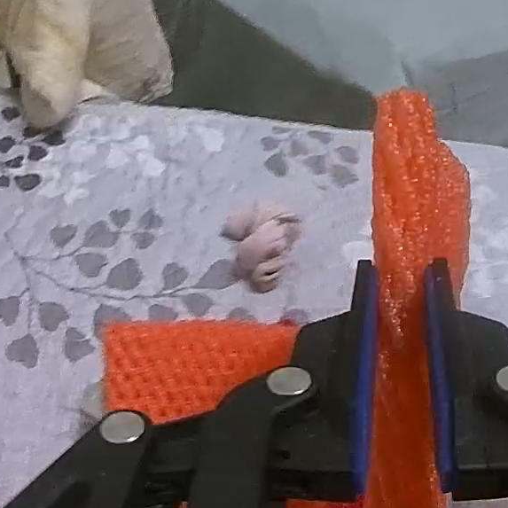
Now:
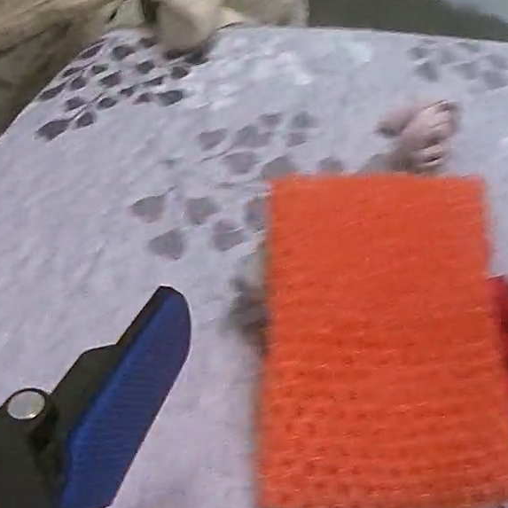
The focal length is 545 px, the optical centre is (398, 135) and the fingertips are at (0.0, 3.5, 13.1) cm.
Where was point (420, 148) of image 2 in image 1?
[259, 262]
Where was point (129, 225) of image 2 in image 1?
out of view
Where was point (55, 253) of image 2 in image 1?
out of view
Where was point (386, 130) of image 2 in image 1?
[229, 235]
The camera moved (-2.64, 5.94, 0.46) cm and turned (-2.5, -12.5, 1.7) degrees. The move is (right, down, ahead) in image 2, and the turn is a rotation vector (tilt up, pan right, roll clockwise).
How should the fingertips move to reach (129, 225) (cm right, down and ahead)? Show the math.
Match in image 1: out of view, so can't triangulate
Depth ≈ 30.1 cm
Right of the camera ≈ -16.4 cm
Down from the camera ≈ 5.5 cm
From the fingertips = (right, down, depth) − fingertips = (-16.4, 5.5, 30.1) − (0.0, 3.5, 13.1) = (-16.4, 2.0, 17.0) cm
Between the fingers? no
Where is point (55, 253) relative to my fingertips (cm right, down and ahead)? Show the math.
Match in image 1: out of view, so can't triangulate
Depth ≈ 27.6 cm
Right of the camera ≈ -20.7 cm
Down from the camera ≈ 7.1 cm
From the fingertips = (right, down, depth) − fingertips = (-20.7, 7.1, 27.6) − (0.0, 3.5, 13.1) = (-20.7, 3.6, 14.5) cm
Between the fingers? no
